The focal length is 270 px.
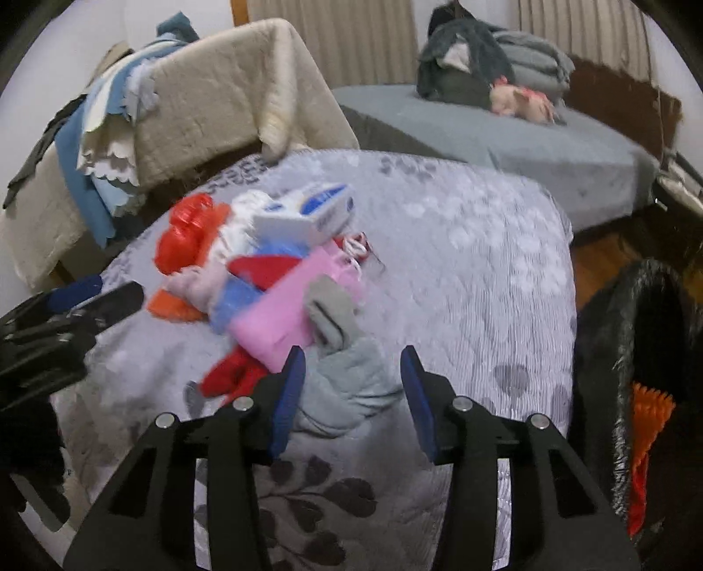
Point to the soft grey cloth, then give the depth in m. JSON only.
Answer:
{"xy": [347, 391], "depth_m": 0.122}

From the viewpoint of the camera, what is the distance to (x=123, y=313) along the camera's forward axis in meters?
0.110

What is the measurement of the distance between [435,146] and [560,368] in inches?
25.01

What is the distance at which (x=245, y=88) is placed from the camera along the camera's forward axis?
392mm

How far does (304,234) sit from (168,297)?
0.477 ft

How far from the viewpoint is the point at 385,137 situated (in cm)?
85.4

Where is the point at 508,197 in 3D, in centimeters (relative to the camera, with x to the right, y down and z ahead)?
(18.5, -10.7, 27.0)

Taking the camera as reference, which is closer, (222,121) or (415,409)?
(415,409)

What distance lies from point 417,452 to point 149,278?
0.323 metres

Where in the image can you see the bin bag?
(633, 334)

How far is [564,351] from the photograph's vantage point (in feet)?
0.443

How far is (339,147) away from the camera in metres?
0.570

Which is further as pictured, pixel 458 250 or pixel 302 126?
pixel 302 126

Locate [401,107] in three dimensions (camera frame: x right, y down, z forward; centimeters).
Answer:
(19.7, -72.9, 90.1)

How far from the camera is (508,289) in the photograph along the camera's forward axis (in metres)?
0.181

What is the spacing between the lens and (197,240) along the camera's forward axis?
8.62 inches

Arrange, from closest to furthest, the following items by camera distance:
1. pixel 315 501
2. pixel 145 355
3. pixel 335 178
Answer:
pixel 315 501
pixel 145 355
pixel 335 178

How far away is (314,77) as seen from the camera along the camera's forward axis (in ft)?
1.406

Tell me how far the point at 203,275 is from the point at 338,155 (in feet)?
1.006
